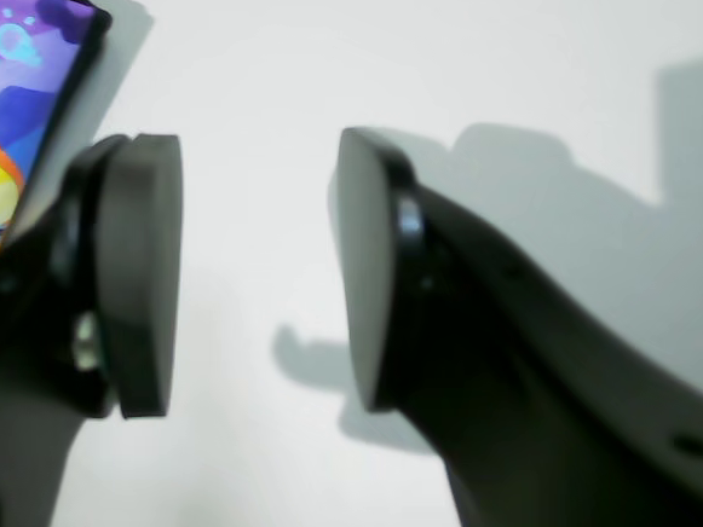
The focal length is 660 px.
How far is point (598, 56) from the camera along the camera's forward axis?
18.5 cm

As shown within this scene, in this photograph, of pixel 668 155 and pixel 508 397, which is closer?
pixel 508 397

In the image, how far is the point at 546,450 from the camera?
6.7 cm

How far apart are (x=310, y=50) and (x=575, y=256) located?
0.319ft

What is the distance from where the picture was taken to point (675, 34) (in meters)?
0.181

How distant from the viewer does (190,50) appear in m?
0.212

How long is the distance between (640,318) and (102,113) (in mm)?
174

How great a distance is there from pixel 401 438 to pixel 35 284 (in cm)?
13.4

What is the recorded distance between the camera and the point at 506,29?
0.626 ft

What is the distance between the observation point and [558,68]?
0.614 ft

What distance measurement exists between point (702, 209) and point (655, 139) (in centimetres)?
2.1

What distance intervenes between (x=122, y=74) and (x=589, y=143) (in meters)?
0.149

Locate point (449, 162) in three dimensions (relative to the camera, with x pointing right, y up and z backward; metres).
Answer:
(0.027, 0.029, -0.192)

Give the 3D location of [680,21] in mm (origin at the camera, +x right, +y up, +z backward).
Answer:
(85, 64, -182)

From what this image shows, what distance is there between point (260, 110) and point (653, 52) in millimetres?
110

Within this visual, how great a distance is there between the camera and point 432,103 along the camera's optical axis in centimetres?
19.4

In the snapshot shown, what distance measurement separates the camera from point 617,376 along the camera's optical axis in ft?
0.217

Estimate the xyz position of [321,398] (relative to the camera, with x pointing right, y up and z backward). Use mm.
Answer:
(-10, -38, -197)

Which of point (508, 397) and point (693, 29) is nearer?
point (508, 397)

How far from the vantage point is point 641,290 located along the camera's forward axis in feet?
0.592
